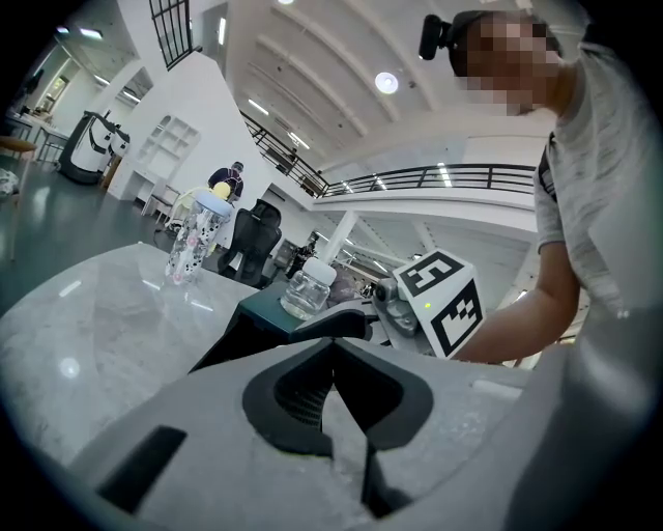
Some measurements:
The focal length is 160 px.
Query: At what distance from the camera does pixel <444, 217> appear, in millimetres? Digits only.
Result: 1927
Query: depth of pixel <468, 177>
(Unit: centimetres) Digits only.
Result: 206
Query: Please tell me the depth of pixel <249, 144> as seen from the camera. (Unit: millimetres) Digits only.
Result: 2740
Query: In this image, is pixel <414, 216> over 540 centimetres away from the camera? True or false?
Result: false
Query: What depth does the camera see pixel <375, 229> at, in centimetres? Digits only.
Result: 468
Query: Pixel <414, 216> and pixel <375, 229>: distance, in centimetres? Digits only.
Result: 229
